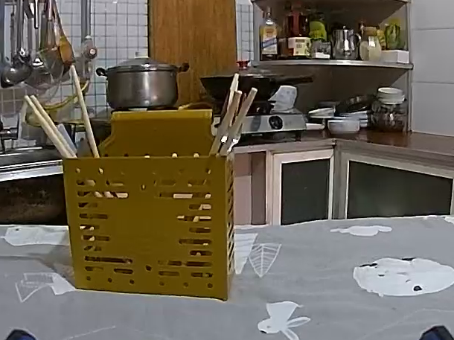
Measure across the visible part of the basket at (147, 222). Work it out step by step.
True size ≈ 15.5 cm
Edge pixels: (67, 212), (232, 224)
Size in pixels = √((232 - 67)² + (224 - 212)²) = 165 px
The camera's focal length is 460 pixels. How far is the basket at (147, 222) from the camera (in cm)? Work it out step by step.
Distance = focal length × true size / size in pixels = 460 × 15.5 / 165 = 43.2 cm
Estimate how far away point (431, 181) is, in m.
1.366
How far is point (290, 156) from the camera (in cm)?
159.1
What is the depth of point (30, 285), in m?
0.420
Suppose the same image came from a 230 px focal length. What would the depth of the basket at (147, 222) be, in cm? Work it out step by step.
Distance = focal length × true size / size in pixels = 230 × 15.5 / 165 = 21.6 cm
